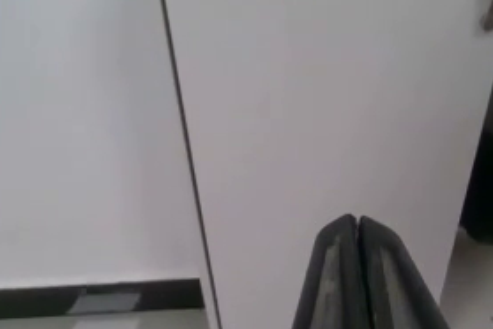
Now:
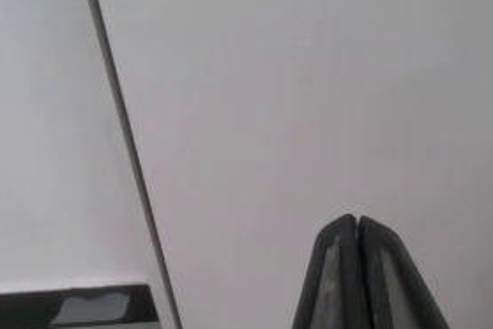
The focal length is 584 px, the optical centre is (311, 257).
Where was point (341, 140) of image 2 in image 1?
[325, 199]
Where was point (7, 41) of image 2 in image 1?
[93, 111]
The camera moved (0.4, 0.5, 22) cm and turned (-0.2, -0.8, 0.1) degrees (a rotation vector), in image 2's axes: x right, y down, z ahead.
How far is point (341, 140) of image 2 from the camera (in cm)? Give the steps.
In image 1: (325, 199)
Lens distortion: small
With the camera's turn undone = (325, 199) rotated by (0.2, 0.8, -0.1) degrees = (333, 197)
Disparity in y = 197 - 140 = 57 px
Pixels from centre = 197 - 257 = -60 px
Depth = (focal length * move down - pixels from centre * move ahead) / disparity = (584 * 0.5 - (-60) * 22) / 57 = (292 - (-1320)) / 57 = 1612 / 57 = 28.3 cm
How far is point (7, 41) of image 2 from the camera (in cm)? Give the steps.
In image 1: (93, 111)
Lens distortion: small
With the camera's turn undone = (93, 111) rotated by (0.2, 0.8, -0.1) degrees = (102, 110)
Disparity in x = 102 - 7 = 95 px
Pixels from centre = 102 - 311 = -209 px
Depth = (focal length * move right - pixels from centre * move ahead) / disparity = (584 * 0.4 - (-209) * 22) / 95 = (233.6 - (-4598)) / 95 = 4831.6 / 95 = 50.9 cm
